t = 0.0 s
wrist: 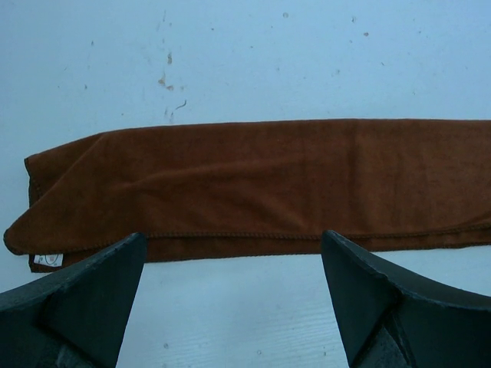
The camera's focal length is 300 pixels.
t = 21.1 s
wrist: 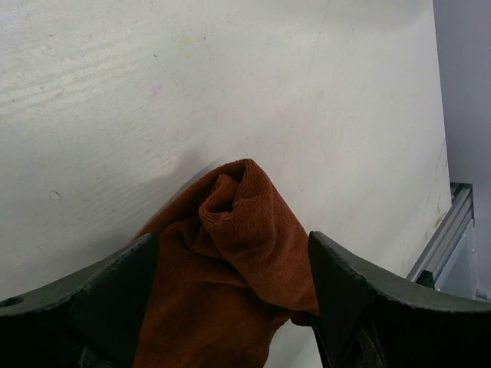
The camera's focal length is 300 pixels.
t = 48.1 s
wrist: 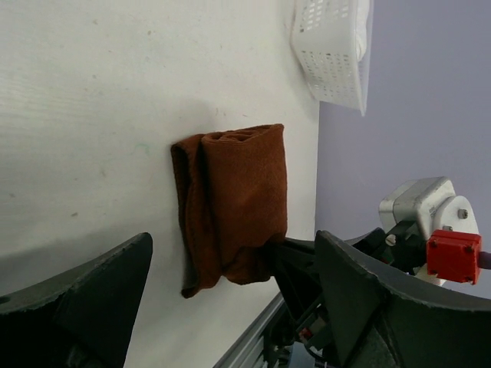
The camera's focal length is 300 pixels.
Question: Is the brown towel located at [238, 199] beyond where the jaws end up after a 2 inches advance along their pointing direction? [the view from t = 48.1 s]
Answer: yes

